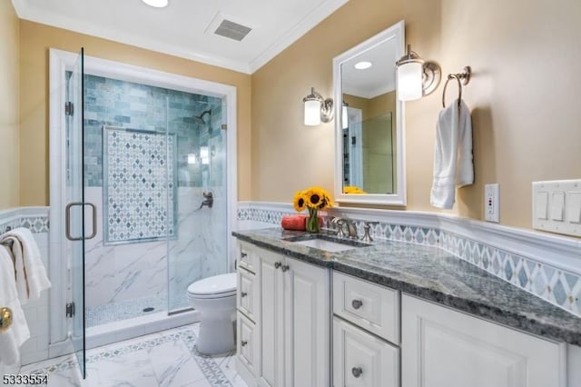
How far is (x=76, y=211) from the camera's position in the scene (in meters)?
2.11

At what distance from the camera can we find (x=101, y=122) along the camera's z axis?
10.2 ft

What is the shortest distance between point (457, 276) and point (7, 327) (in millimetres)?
1545

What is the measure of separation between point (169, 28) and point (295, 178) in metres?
1.53

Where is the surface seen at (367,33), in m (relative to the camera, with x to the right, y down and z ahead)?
(0.46, -0.95, 1.79)

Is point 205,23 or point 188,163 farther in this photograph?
point 188,163

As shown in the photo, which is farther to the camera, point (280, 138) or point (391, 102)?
point (280, 138)

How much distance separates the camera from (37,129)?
2.17 metres

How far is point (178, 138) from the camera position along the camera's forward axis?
10.2 feet

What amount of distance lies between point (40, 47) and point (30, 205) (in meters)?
1.14

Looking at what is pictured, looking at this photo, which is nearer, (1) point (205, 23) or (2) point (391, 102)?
(2) point (391, 102)

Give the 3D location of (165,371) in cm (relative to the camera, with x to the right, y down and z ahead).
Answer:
(-82, 117, 199)

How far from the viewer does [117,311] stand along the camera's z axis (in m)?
2.94

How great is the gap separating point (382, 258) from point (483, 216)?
1.31ft

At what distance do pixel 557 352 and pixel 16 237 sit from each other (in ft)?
6.25

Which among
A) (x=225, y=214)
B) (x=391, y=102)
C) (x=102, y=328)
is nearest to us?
(x=391, y=102)

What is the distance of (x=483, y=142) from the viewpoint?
1115mm

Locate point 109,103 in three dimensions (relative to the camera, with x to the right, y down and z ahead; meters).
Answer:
(-1.90, -0.95, 3.16)

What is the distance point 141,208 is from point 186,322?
1.39 metres

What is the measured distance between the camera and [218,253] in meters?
3.01

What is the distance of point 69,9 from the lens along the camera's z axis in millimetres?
2119

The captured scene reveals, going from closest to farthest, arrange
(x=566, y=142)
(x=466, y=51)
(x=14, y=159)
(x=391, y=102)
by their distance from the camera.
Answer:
(x=566, y=142), (x=466, y=51), (x=391, y=102), (x=14, y=159)

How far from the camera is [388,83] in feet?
5.52
